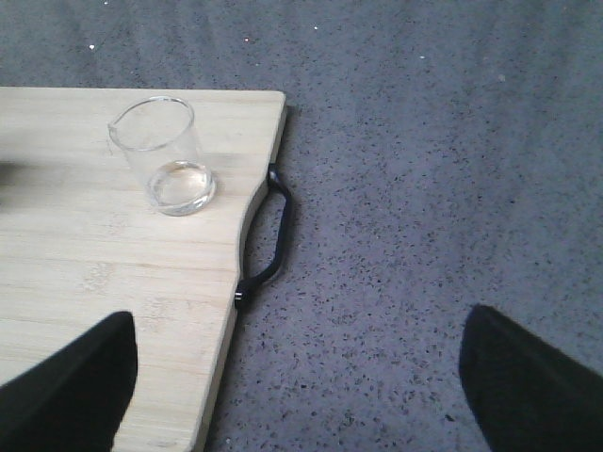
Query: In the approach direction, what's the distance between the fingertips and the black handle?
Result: 13.7 centimeters
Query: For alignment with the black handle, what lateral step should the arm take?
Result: 3.1 centimeters left
